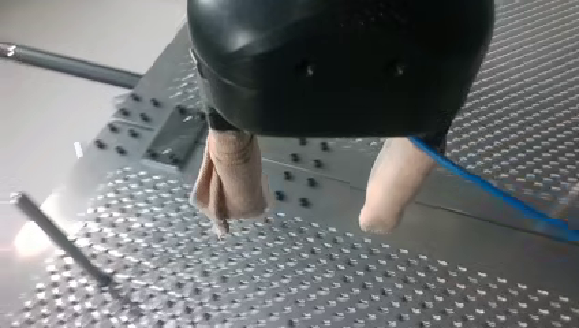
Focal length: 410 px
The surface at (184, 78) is 0.000 m above the tabletop.
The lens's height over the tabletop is 0.408 m.
